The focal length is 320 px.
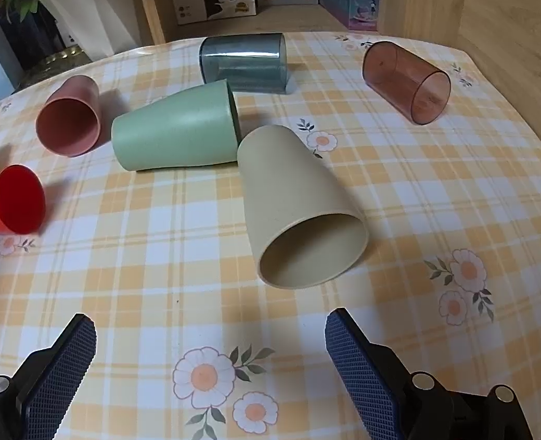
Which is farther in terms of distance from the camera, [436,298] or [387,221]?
[387,221]

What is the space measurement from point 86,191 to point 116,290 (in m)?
0.116

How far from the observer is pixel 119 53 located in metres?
0.440

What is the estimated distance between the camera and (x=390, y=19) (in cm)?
48.6

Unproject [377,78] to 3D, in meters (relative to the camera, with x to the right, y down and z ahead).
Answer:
(0.130, -0.161, 0.335)

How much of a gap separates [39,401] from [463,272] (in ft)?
0.871

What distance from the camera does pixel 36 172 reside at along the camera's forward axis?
0.936ft

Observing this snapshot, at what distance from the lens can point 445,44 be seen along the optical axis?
1.564 feet

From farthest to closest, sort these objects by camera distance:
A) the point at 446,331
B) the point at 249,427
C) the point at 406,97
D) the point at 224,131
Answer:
the point at 406,97, the point at 224,131, the point at 446,331, the point at 249,427

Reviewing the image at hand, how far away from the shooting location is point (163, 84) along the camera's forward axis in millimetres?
374

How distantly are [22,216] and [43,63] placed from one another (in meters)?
0.573

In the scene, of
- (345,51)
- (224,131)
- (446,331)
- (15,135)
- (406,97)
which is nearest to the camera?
(446,331)

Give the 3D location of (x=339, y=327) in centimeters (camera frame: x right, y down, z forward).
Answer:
(2.5, 3.7, 10.6)

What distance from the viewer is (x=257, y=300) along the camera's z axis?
0.678 feet

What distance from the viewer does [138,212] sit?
0.816 feet

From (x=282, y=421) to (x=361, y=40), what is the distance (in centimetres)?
52.4

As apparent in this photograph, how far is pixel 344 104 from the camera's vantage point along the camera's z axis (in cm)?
34.0

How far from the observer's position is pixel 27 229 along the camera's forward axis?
22.4 cm

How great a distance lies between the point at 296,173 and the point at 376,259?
0.296ft

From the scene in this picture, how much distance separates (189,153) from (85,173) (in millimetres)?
122

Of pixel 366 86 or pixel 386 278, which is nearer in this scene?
pixel 386 278

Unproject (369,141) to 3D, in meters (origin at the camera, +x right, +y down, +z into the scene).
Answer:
(0.099, -0.076, 0.302)

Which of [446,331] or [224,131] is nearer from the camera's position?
[446,331]
